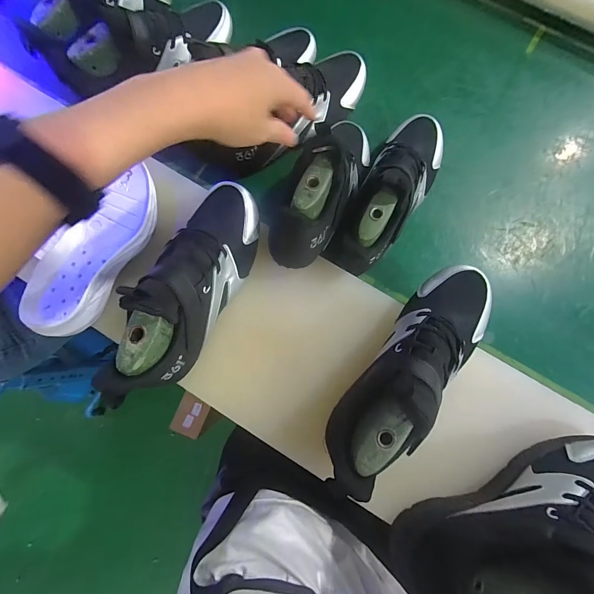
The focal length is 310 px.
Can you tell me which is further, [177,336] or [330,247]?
[330,247]

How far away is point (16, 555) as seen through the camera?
1018 millimetres

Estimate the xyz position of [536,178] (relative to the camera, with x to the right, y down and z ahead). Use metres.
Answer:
(0.371, -0.184, 0.478)

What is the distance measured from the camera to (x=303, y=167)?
1.124ft

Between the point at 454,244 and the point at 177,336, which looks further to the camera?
the point at 454,244

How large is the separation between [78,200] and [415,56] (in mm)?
565

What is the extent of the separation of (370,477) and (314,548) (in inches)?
7.06

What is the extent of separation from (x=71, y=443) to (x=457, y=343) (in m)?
1.390

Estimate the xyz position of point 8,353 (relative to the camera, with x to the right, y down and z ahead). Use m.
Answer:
(-0.538, 0.106, 0.573)

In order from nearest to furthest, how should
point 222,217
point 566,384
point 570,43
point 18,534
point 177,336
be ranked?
1. point 177,336
2. point 222,217
3. point 566,384
4. point 570,43
5. point 18,534

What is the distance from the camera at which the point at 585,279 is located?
17.87 inches

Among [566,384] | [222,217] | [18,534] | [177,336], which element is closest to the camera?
[177,336]

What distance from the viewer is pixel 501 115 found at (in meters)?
0.490

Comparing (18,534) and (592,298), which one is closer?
(592,298)

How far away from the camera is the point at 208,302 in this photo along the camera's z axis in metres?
0.349

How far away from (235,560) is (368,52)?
76.8 centimetres

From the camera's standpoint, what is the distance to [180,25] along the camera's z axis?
0.464 metres

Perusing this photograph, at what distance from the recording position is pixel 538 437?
358mm

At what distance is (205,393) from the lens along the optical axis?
1.247ft

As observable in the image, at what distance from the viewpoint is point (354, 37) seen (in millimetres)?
537

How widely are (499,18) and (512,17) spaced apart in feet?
0.069

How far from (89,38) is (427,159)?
1.595 ft

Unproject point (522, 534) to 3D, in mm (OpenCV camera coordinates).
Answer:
(194, 204, 262)
